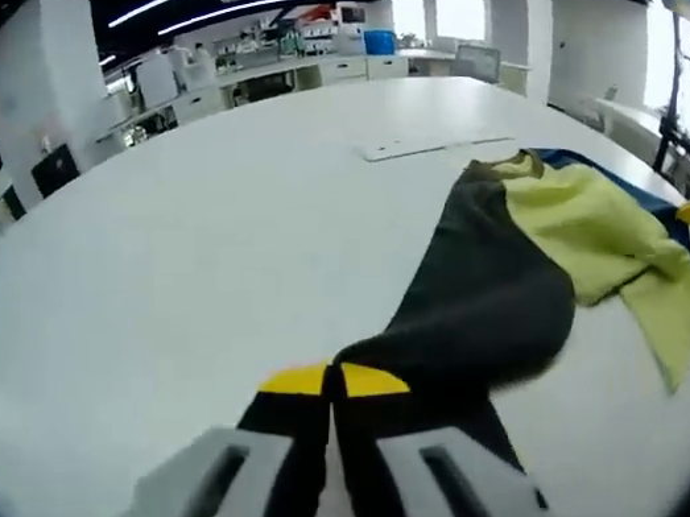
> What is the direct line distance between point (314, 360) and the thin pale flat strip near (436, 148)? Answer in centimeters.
I get 34.1 cm.
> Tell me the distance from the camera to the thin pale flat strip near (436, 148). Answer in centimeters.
Looks like 37.2 cm.
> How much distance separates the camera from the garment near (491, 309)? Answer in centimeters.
Roughly 15.4 cm from the viewpoint.
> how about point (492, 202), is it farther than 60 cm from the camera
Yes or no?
no
